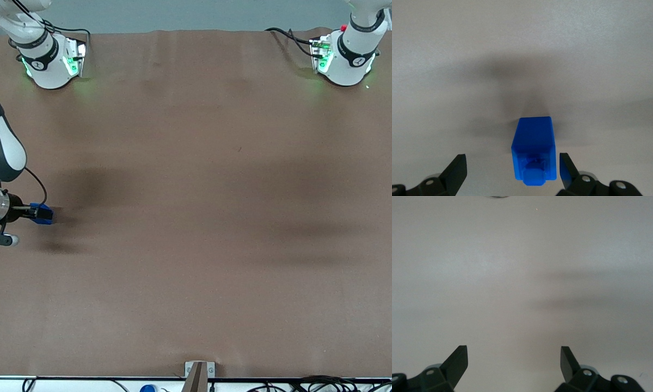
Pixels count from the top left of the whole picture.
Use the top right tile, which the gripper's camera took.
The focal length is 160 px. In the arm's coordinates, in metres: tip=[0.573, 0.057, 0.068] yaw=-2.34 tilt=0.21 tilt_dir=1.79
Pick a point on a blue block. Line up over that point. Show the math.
Blue block: pixel (534, 153)
Where the gripper would land: (515, 147)
Offset right in the image ≈ 0.020 m
Offset up in the image ≈ -0.002 m
Image right, in the arm's axes = (cos(yaw), sin(yaw)) = (cos(-2.34), sin(-2.34)) = (-0.696, -0.718)
Image up, in the arm's axes = (-sin(yaw), cos(yaw)) = (0.718, -0.696)
Move = offset right × image right + offset up × image up = 0.020 × (-0.696, -0.718) + (-0.002) × (0.718, -0.696) = (-0.015, -0.013) m
New position = tip + move = (0.573, 0.057) + (-0.015, -0.013) = (0.558, 0.044) m
Length of the move = √((-0.015)² + (-0.013)²) = 0.01985 m
Lined up already (within 0.02 m)? 0.01985 < 0.02, so yes
